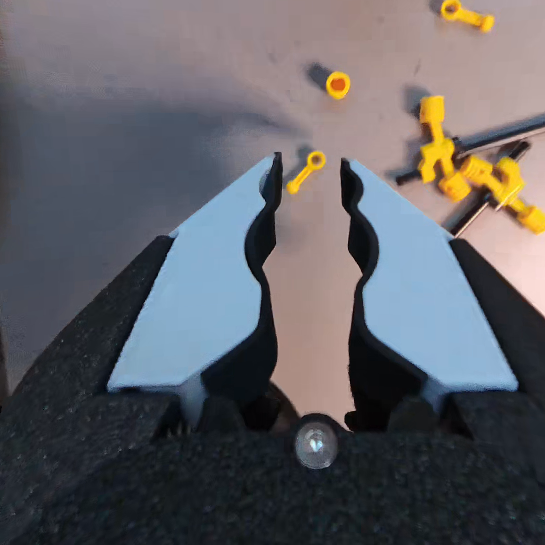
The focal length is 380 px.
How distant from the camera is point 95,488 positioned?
0.186 ft

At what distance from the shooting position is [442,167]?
0.496 feet

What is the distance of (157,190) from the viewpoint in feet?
0.583

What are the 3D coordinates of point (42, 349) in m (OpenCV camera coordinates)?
(-0.111, 0.033, 0.214)

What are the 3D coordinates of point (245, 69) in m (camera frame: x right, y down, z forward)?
(-0.011, -0.090, 0.153)

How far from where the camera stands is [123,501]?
0.055 m

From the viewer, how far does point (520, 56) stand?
0.135 meters

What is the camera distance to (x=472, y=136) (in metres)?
0.149

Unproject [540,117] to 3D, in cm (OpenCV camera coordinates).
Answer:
(11.7, -6.8, 14.2)

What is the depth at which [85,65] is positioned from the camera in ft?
0.532

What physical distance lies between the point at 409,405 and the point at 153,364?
0.044 meters

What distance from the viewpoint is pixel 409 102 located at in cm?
14.8

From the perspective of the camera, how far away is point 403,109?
0.490 ft
